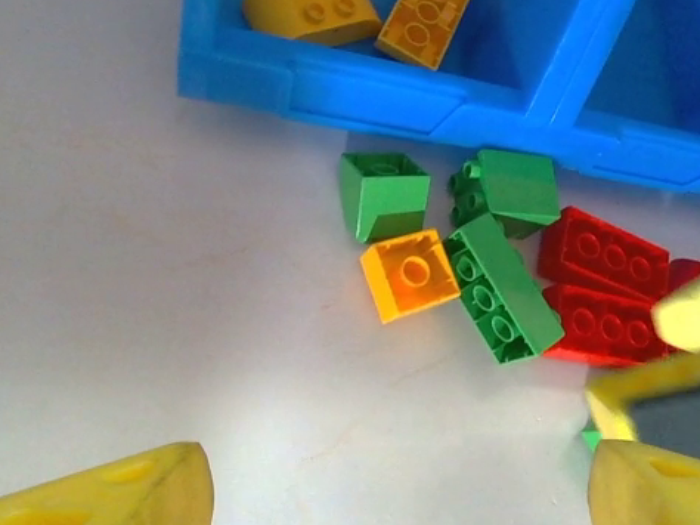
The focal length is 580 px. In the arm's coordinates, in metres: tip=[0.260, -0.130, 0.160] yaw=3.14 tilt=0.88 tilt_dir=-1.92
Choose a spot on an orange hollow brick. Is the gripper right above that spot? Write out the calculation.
Orange hollow brick: pixel (408, 271)
Spot straight below the gripper: (255, 472)
Gap right in the image ≈ 0.056 m
Gap up in the image ≈ 0.080 m
Image right, in the arm's axes = (cos(yaw), sin(yaw)) = (cos(3.14), sin(3.14)) = (-1.000, 0.002)
Image up, in the arm's axes = (-sin(yaw), cos(yaw)) = (-0.002, -1.000)
Move = gap right × image right + gap up × image up = 0.056 × (-1.000, 0.002) + 0.080 × (-0.002, -1.000) = (-0.056, -0.080) m
Goal = tip + move = (0.260, -0.130) + (-0.056, -0.080) = (0.204, -0.210) m
Length of the move = √((-0.056)² + (-0.080)²) = 0.098 m
Lined up (within 0.02 m)? 0.098 ≥ 0.02, so no
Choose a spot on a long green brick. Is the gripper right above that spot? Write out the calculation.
Long green brick: pixel (519, 326)
Spot straight below the gripper: (255, 472)
Gap right in the image ≈ 0.101 m
Gap up in the image ≈ 0.057 m
Image right, in the arm's axes = (cos(yaw), sin(yaw)) = (cos(3.14), sin(3.14)) = (-1.000, 0.002)
Image up, in the arm's axes = (-sin(yaw), cos(yaw)) = (-0.002, -1.000)
Move = gap right × image right + gap up × image up = 0.101 × (-1.000, 0.002) + 0.057 × (-0.002, -1.000) = (-0.101, -0.057) m
Goal = tip + move = (0.260, -0.130) + (-0.101, -0.057) = (0.159, -0.187) m
Length of the move = √((-0.101)² + (-0.057)²) = 0.116 m
Lined up (within 0.02 m)? 0.116 ≥ 0.02, so no
